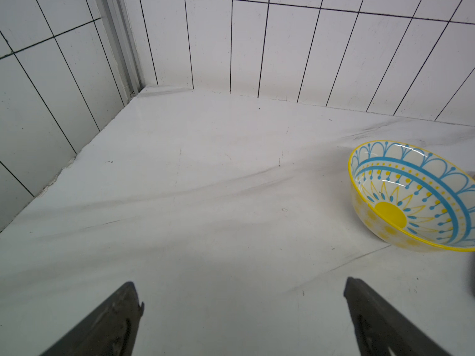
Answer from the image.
### Camera view: the patterned bowl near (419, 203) left or right of the gripper?
Right.

### How far does the hand have to reach forward to get level with the patterned bowl?
About 12.1 cm.

